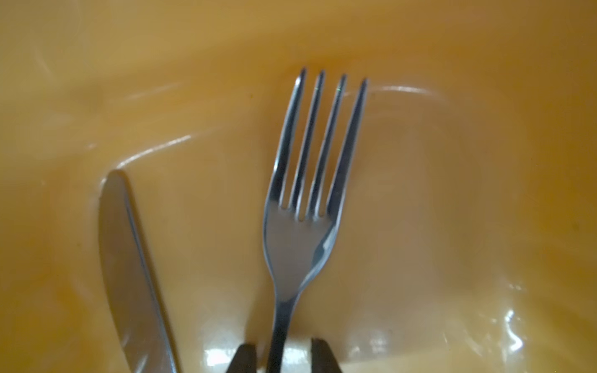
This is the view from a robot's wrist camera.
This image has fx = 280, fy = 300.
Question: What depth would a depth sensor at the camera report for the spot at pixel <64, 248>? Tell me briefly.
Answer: About 0.091 meters from the camera.

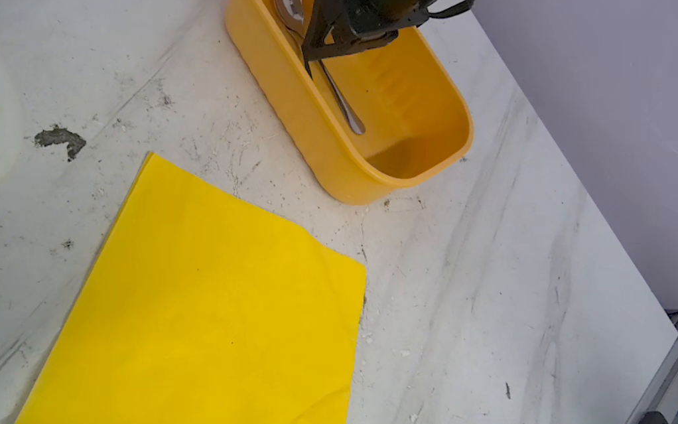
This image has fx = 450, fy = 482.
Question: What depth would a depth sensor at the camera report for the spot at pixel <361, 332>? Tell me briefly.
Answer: About 0.366 meters from the camera.

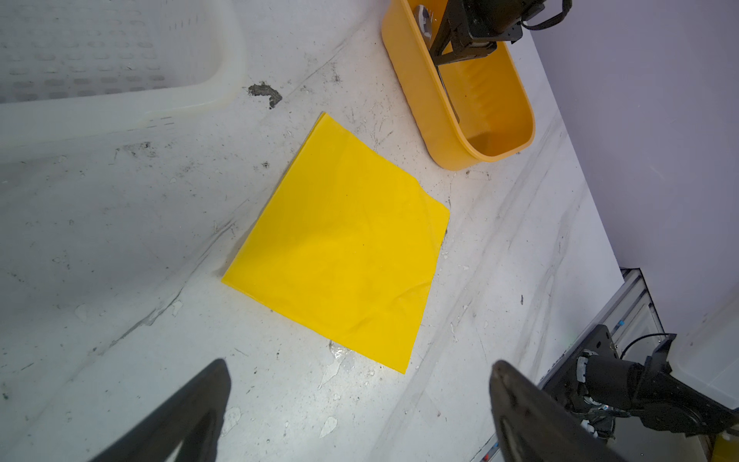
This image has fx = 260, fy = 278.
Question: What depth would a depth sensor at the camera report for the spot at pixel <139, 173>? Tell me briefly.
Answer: About 0.211 meters from the camera.

